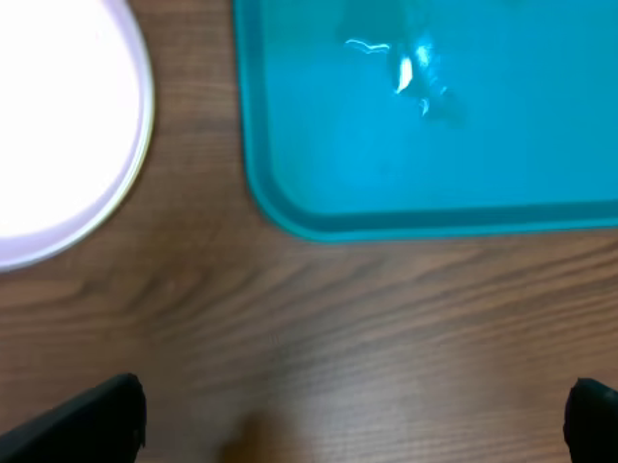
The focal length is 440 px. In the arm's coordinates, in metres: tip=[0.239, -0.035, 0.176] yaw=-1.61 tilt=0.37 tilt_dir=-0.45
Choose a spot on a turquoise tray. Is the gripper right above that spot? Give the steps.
Turquoise tray: at (471, 116)
Where the gripper would land: (308, 261)
Gap right in the picture ≈ 0.103 m
Gap up in the picture ≈ 0.093 m
Picture right, in the arm's axes = (cos(yaw), sin(yaw)) = (cos(-1.61), sin(-1.61)) = (-0.039, -0.999)
Picture up, in the arm's axes = (-sin(yaw), cos(yaw)) = (0.999, -0.039)
Move = gap right · picture right + gap up · picture up = 0.103 · (-0.039, -0.999) + 0.093 · (0.999, -0.039) = (0.089, -0.107) m
Target = tip + move = (0.239, -0.035) + (0.089, -0.107) = (0.328, -0.142) m
Distance to move = √(0.089² + (-0.107)²) = 0.139 m
Lined up (within 0.02 m)? 0.139 ≥ 0.02, so no
